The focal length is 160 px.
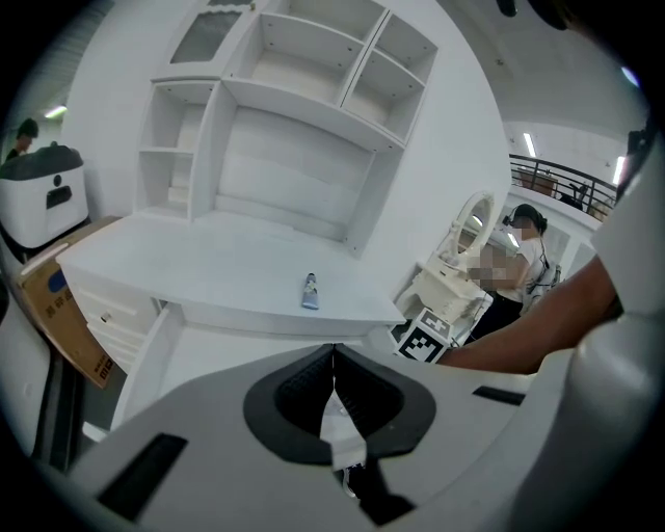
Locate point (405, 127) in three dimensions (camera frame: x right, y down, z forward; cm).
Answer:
(29.9, -56.5, 47.4)

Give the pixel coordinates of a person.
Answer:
(520, 260)

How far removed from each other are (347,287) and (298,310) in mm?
192

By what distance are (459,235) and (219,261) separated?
1628 millimetres

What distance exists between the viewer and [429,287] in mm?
1078

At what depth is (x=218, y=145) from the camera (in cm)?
45.3

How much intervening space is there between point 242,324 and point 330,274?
0.944 feet

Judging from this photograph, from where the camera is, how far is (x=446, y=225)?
1.090 metres

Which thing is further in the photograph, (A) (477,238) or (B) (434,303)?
(A) (477,238)

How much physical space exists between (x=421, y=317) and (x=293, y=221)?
0.708 metres

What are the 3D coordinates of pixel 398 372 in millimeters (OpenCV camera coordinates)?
(31, 48, 61)

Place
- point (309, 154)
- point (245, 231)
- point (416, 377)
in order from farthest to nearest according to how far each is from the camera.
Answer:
point (309, 154) → point (245, 231) → point (416, 377)

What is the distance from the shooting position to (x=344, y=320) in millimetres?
339

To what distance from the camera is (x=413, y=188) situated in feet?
2.809

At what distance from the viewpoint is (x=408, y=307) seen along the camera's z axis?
1.404 meters

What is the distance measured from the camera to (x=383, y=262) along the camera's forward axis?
1.092m

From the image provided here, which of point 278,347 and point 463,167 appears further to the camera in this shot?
point 463,167

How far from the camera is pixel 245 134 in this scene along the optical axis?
0.522 meters
